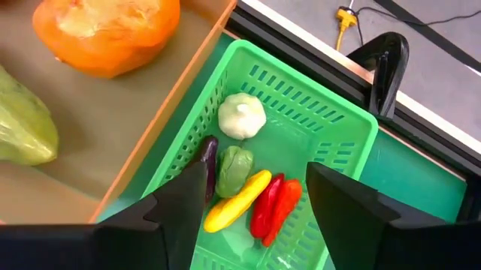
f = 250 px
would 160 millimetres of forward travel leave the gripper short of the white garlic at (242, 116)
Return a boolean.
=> False
